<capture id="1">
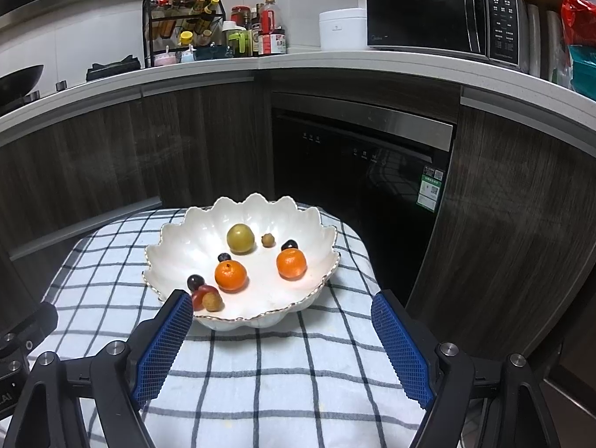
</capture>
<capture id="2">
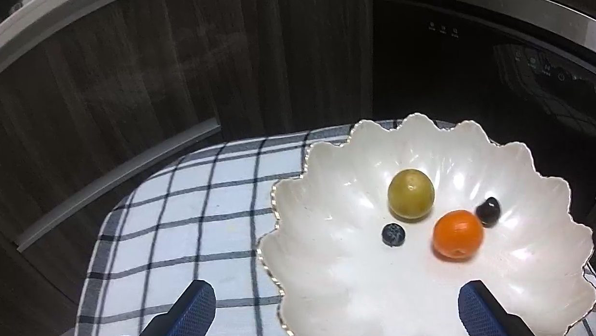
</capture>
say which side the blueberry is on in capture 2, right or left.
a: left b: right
b
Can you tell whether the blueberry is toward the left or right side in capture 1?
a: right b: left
b
